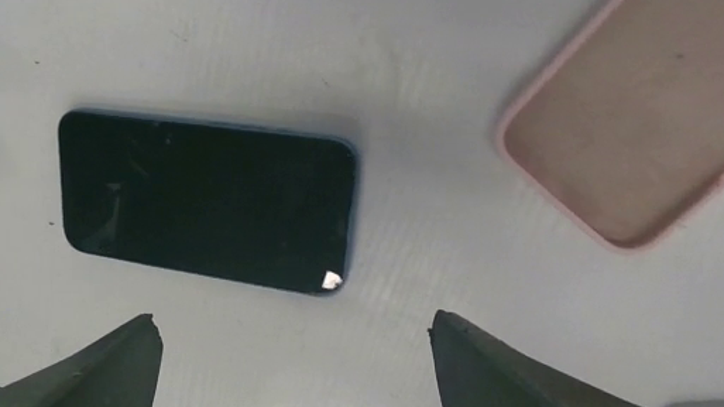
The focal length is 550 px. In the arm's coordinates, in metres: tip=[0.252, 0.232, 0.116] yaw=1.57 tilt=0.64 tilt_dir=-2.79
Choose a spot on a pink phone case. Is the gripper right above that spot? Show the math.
Pink phone case: pixel (630, 127)
Where the gripper would land: (357, 233)
Offset right in the picture ≈ 0.103 m
Offset up in the picture ≈ 0.047 m
Picture right, in the arm's axes = (cos(yaw), sin(yaw)) = (cos(1.57), sin(1.57)) = (0.001, 1.000)
Picture up, in the arm's axes = (-sin(yaw), cos(yaw)) = (-1.000, 0.001)
Move = offset right × picture right + offset up × picture up = 0.103 × (0.001, 1.000) + 0.047 × (-1.000, 0.001) = (-0.047, 0.103) m
New position = tip + move = (0.252, 0.232) + (-0.047, 0.103) = (0.205, 0.335) m
Distance to move = √((-0.047)² + 0.103²) = 0.113 m
Lined up (within 0.02 m)? 0.113 ≥ 0.02, so no
